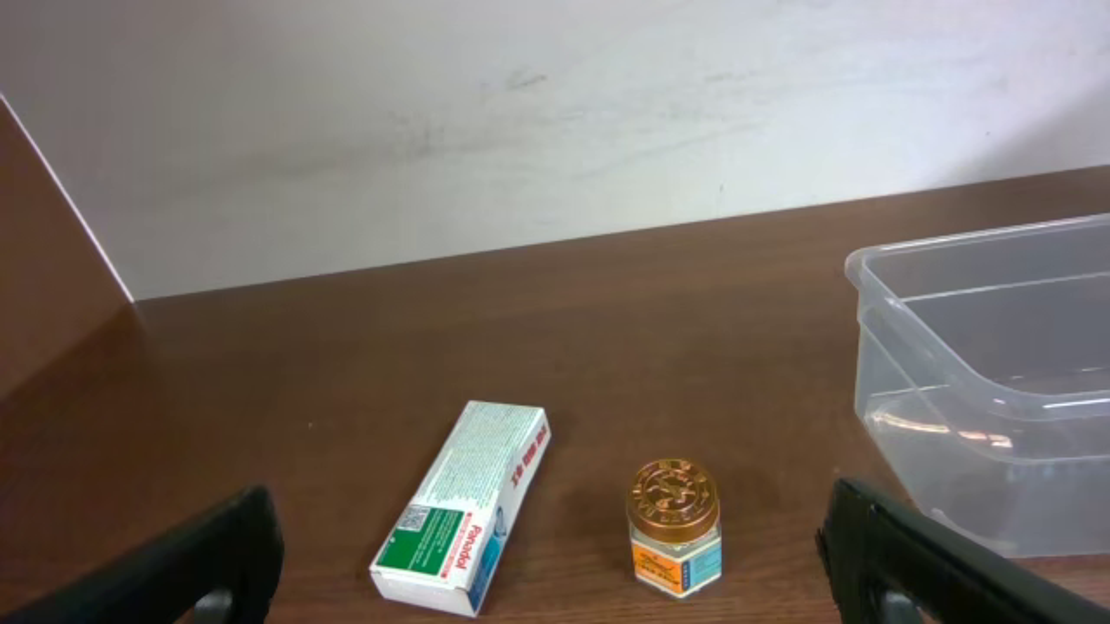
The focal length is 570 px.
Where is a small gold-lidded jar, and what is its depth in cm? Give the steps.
Pixel: (672, 493)
Edge pixels: (629, 530), (718, 526)
Size in pixels = √((718 - 629)² + (530 - 526)²) = 89 px
Actual size ≈ 3.7 cm
Depth = focal length · actual size / size in pixels = 570 · 3.7 / 89 = 23.7 cm
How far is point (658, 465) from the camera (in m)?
0.254
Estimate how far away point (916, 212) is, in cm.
54.6
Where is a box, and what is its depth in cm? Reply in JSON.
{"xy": [434, 565], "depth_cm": 25.1}
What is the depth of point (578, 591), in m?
0.262
